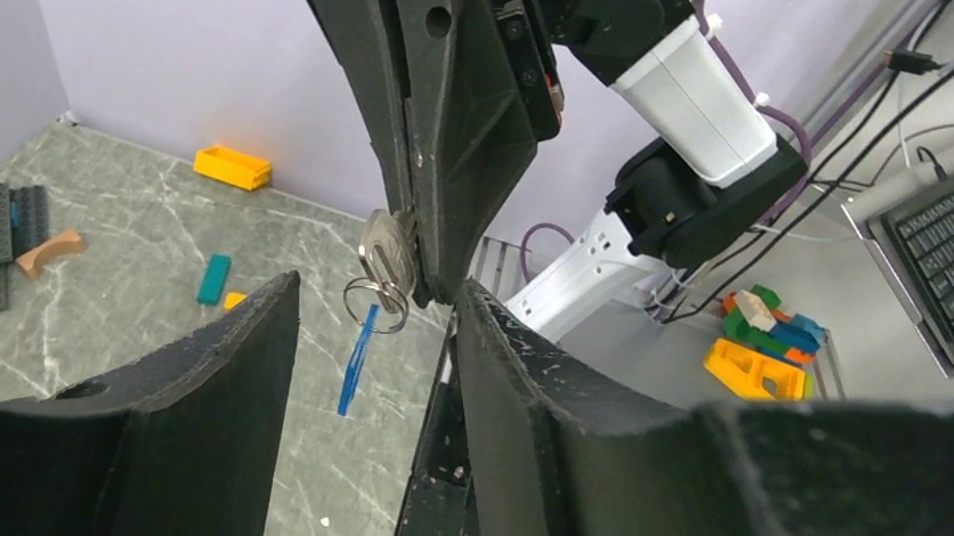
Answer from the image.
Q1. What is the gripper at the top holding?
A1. A silver key-like object with a ring

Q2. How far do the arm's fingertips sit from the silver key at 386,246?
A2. 1.1 cm

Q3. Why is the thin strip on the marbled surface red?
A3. It's blue, not red.

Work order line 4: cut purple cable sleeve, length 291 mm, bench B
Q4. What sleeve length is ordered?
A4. 291 mm

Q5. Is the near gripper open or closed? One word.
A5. Open

